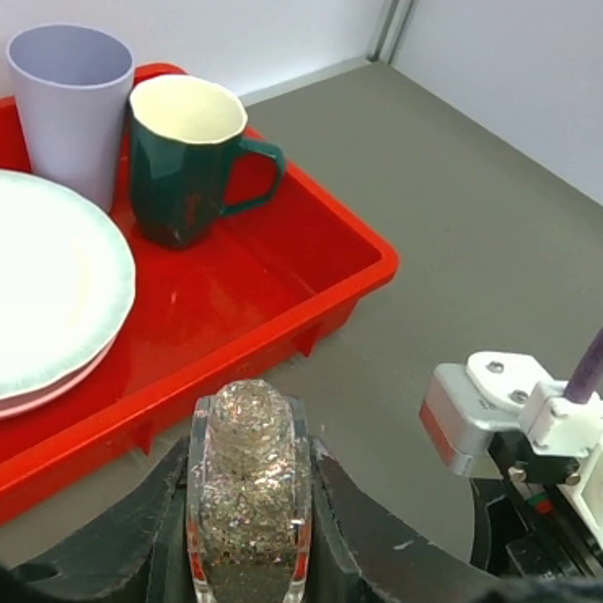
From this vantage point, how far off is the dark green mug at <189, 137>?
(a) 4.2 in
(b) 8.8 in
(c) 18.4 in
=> c
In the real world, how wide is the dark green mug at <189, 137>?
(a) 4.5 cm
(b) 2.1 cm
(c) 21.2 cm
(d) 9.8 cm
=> d
